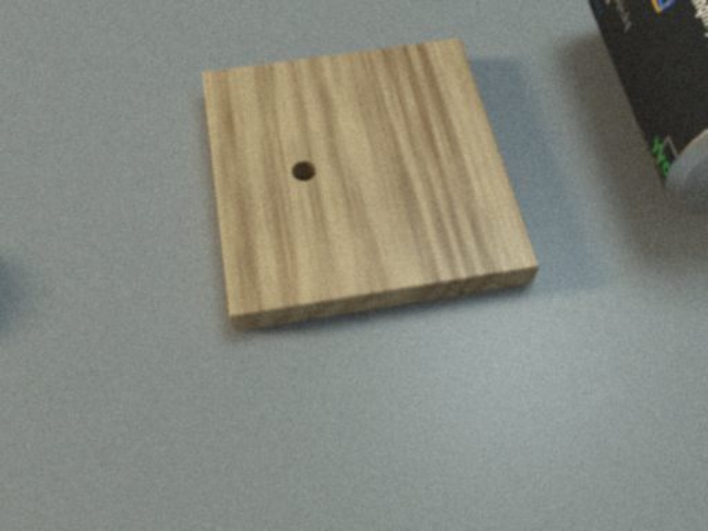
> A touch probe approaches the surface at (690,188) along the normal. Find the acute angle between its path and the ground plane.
0 degrees
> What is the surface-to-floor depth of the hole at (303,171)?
1 centimetre
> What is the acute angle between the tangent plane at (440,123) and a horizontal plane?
0 degrees
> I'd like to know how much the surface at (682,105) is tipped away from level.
67 degrees
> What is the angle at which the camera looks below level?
61 degrees
